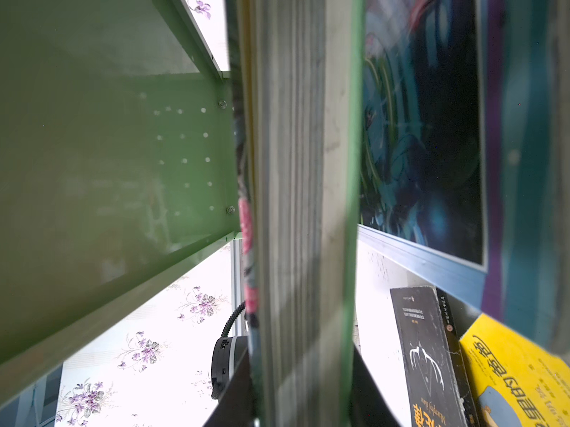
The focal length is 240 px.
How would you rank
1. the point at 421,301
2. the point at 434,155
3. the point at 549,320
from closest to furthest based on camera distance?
1. the point at 549,320
2. the point at 434,155
3. the point at 421,301

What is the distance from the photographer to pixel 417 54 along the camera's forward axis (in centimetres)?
10.5

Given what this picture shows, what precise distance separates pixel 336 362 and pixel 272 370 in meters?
0.017

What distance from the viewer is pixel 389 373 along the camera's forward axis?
1.676 ft

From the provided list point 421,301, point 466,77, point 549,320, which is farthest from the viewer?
point 421,301

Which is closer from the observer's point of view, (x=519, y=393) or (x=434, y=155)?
(x=434, y=155)

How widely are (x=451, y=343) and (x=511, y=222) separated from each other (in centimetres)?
24.8

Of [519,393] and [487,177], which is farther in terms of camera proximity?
[519,393]

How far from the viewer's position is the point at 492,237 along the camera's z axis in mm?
73

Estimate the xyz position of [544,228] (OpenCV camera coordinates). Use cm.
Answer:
(6.6, 0.4, 5.7)

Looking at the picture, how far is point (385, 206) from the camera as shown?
15.2cm

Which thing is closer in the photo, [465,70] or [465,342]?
[465,70]

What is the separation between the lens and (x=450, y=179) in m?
0.091

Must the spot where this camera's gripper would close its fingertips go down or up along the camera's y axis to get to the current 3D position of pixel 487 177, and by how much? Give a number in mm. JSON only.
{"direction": "up", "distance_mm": 61}

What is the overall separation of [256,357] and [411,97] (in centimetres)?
12.2

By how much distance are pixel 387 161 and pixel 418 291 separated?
0.718ft

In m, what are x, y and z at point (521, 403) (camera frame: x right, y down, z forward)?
(0.194, 0.145, 0.187)

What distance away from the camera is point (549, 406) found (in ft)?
0.540

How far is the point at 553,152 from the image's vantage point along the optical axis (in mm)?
54

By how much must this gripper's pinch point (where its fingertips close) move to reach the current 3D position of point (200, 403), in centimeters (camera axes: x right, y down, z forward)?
(-26.6, 50.4, 67.1)

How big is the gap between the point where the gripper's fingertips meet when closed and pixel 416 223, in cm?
8.0

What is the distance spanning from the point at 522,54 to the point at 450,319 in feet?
0.898

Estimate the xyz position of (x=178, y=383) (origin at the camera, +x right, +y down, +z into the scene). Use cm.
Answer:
(-33.4, 50.1, 77.9)

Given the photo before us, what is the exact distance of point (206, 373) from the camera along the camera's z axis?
30.89 inches

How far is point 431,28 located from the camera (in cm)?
9.4

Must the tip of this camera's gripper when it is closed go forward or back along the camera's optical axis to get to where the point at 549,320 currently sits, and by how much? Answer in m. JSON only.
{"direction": "back", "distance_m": 0.038}

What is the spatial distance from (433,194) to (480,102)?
0.039 metres
